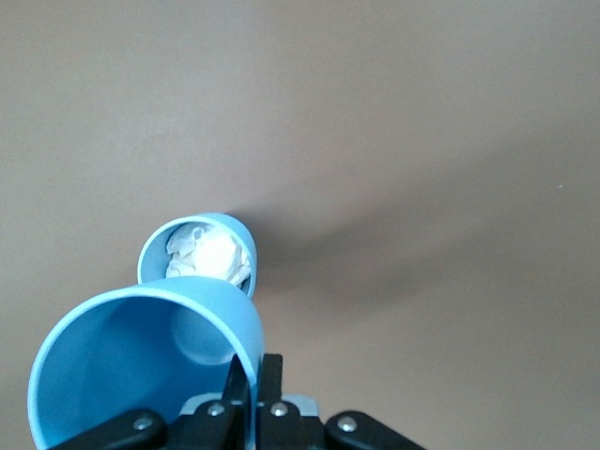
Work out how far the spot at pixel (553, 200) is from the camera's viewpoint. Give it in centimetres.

~37.4 cm

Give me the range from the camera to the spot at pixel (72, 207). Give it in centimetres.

~36.8 cm

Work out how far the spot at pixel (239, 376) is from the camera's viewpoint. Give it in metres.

~0.138 m

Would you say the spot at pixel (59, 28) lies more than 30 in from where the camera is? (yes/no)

No

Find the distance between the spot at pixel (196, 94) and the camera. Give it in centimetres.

~35.6 cm

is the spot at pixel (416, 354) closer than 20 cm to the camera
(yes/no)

No

